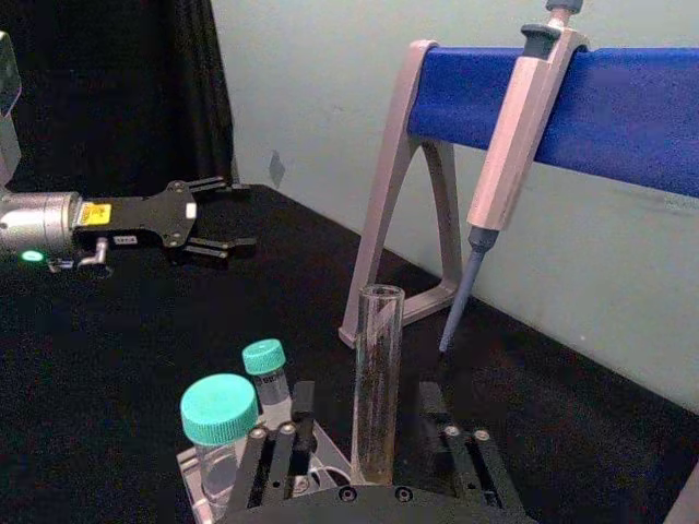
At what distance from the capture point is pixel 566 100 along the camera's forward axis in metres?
0.253

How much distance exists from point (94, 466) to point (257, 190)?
652mm

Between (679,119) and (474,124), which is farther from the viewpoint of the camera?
(474,124)

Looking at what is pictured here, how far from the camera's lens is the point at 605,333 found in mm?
397

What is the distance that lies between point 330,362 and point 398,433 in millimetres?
100

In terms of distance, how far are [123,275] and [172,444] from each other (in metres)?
0.320

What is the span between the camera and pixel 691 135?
207mm

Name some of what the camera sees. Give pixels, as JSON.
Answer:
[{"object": "test tube", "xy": [377, 360]}]

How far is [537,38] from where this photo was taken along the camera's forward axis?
0.234 meters

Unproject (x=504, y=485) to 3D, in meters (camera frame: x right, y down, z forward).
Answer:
(0.043, 0.062, 0.118)

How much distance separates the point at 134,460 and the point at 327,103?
1.765 ft

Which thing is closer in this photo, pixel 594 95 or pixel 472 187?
pixel 594 95

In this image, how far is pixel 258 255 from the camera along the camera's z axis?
622mm

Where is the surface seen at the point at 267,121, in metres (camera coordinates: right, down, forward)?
(-0.156, -0.275, 0.838)

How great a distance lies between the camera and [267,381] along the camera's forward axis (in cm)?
22.8

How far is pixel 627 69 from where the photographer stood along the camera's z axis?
0.229 metres

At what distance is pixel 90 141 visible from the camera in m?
0.861

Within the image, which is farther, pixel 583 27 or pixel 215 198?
pixel 215 198
